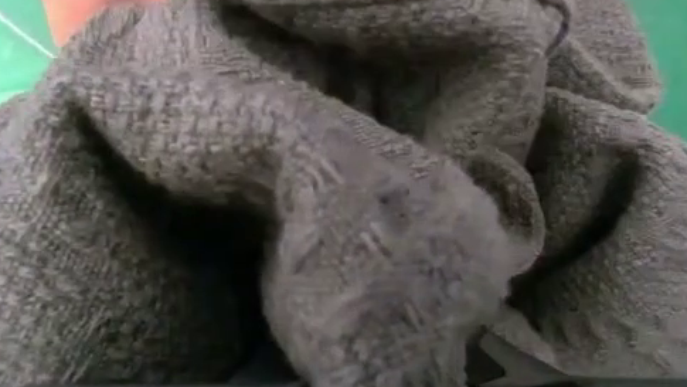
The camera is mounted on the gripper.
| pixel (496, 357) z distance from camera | 2.6 in |
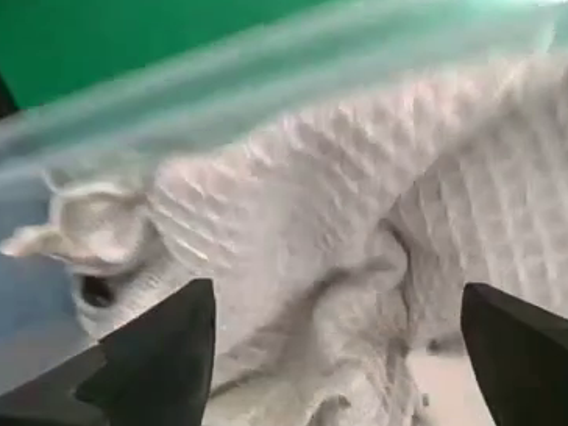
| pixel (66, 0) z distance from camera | 11.4 in |
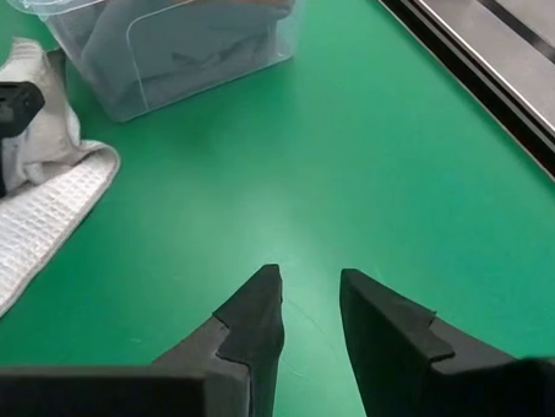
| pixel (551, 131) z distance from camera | 15.3 in |
